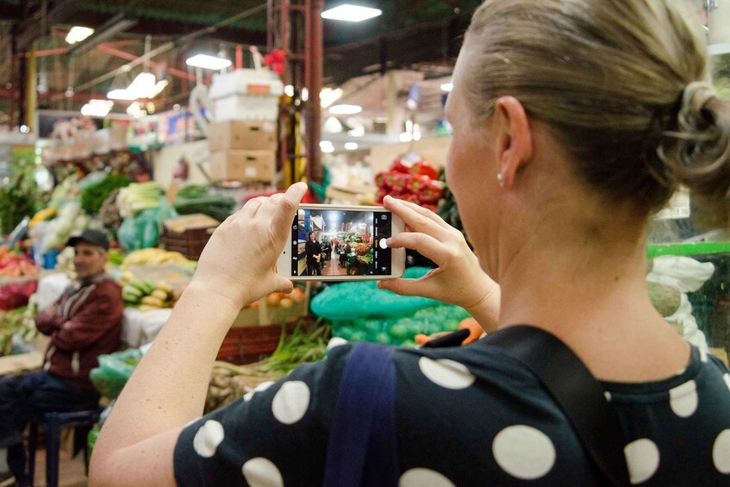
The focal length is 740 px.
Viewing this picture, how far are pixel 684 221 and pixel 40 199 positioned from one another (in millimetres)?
8726

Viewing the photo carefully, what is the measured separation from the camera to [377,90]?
16406mm

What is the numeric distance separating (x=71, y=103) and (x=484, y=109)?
2070 centimetres

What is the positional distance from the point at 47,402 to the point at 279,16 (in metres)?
3.48

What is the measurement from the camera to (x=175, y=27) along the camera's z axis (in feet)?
38.4

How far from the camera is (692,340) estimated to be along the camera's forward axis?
6.19 ft

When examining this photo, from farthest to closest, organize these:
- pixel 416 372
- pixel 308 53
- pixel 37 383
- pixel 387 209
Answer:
pixel 308 53 → pixel 37 383 → pixel 387 209 → pixel 416 372

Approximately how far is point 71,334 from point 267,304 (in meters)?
1.28

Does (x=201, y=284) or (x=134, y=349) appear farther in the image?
(x=134, y=349)

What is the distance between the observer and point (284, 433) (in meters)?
0.70

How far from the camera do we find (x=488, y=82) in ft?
2.49

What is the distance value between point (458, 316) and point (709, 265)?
1349 mm

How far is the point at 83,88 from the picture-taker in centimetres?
1852

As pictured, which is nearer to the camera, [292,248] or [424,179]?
[292,248]

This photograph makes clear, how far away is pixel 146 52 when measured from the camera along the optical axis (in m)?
12.9

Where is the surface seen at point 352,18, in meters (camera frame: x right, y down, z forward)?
(-0.13, -2.46, 8.09)

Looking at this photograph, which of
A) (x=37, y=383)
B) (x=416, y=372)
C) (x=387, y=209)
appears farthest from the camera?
(x=37, y=383)

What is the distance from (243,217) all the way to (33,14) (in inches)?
500

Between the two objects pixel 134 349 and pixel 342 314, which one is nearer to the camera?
pixel 342 314

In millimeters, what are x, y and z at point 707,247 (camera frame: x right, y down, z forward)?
(896, 11, 1940)

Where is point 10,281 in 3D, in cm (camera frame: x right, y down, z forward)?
(-330, 35, 691)

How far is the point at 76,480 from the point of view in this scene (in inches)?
193

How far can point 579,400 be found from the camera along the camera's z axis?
2.27 feet
